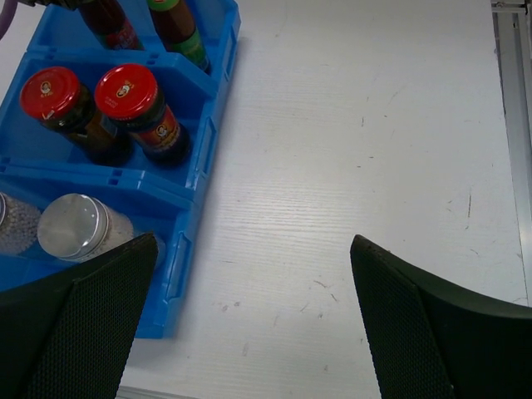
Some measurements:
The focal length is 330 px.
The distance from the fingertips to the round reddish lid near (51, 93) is 325 mm.
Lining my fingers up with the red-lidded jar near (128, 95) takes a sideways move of 138 mm to the left.
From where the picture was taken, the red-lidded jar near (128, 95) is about 334 mm away.
